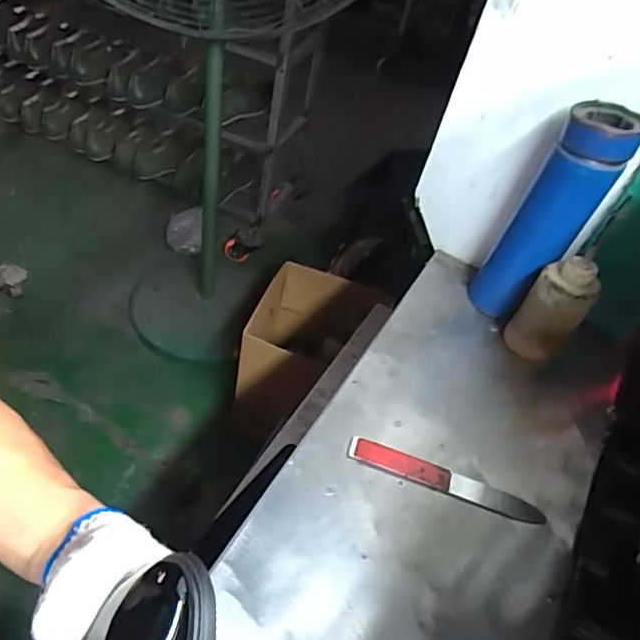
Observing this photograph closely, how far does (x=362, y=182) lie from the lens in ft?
4.995

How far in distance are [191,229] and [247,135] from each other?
1.013 feet

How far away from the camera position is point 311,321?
52.63 inches

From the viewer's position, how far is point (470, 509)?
492mm

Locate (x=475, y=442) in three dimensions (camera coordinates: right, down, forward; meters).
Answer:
(0.138, 0.113, 0.537)

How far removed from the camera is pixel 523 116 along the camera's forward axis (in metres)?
0.621

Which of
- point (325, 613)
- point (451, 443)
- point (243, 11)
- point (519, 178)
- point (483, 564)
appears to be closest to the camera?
point (325, 613)

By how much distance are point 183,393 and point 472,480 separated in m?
1.008

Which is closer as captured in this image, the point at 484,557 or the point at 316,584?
the point at 316,584

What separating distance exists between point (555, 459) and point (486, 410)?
0.071 m

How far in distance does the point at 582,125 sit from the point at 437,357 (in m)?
0.242

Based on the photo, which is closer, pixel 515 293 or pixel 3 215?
pixel 515 293

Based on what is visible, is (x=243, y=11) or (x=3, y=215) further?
(x=3, y=215)

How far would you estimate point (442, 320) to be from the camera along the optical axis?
65.2 cm

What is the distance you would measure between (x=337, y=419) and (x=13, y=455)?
0.286m

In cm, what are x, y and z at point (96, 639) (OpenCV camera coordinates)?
(-9.7, 14.0, 22.8)

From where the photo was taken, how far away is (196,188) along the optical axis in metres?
1.688

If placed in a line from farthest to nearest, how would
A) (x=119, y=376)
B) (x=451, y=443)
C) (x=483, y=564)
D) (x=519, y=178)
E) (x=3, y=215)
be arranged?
1. (x=3, y=215)
2. (x=119, y=376)
3. (x=519, y=178)
4. (x=451, y=443)
5. (x=483, y=564)

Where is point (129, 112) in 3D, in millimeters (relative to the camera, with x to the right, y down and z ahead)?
(-643, -694, 1859)

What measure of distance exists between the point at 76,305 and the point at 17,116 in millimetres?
840

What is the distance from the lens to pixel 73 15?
1.644m

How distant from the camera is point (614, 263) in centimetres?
65.6

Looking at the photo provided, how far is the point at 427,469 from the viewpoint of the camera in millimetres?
509
